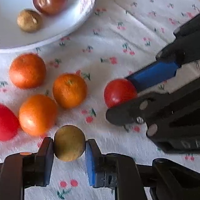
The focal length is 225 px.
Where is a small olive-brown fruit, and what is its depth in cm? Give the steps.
Pixel: (69, 143)
Opposite edges: (69, 125), (69, 161)
Apparent size = 161 - 125 = 36 px
Actual size ≈ 2.5 cm
Depth = focal length * actual size / apparent size = 225 * 2.5 / 36 = 15.6 cm
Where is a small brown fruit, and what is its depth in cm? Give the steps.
Pixel: (30, 20)
Opposite edges: (20, 29), (37, 13)
Apparent size = sqrt((37 - 20)^2 + (29 - 13)^2) = 23 px
Actual size ≈ 2.6 cm
Depth = focal length * actual size / apparent size = 225 * 2.6 / 23 = 25.4 cm
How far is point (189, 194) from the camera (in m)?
0.062
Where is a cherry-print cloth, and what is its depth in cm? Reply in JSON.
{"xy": [128, 9], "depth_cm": 28.0}
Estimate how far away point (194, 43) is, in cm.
13.9
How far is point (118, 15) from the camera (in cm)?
27.3
